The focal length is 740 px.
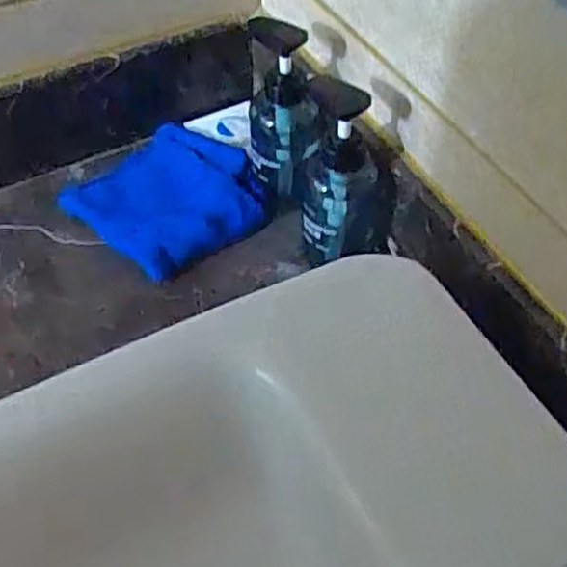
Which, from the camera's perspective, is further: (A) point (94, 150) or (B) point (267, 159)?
(A) point (94, 150)

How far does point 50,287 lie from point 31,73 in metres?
0.201

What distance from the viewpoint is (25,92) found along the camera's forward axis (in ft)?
2.289

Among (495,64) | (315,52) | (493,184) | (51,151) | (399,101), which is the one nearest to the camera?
(495,64)

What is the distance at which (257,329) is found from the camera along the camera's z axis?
19.38 inches

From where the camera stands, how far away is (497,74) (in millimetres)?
469

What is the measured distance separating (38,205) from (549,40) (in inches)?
19.25

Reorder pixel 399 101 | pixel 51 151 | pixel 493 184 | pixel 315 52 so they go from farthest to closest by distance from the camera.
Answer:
pixel 51 151, pixel 315 52, pixel 399 101, pixel 493 184

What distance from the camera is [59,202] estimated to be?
0.699 m

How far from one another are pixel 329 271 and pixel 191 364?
0.388 feet

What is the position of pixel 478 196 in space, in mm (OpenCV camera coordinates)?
(143, -64, 532)

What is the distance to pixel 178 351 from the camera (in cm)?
49.0

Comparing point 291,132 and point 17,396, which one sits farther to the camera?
point 291,132

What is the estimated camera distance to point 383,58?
597 millimetres

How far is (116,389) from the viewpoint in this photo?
480 mm

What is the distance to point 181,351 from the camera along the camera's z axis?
0.490 m

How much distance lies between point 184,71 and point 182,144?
0.243 ft

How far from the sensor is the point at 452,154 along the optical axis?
1.795 ft

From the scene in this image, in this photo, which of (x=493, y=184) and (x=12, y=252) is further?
(x=12, y=252)

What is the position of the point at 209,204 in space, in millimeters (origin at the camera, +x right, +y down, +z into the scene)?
(-66, -70, 663)

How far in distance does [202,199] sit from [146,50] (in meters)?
0.177

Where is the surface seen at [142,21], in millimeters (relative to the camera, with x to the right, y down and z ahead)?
(-134, -250, 706)

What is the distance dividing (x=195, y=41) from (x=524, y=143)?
0.399 m
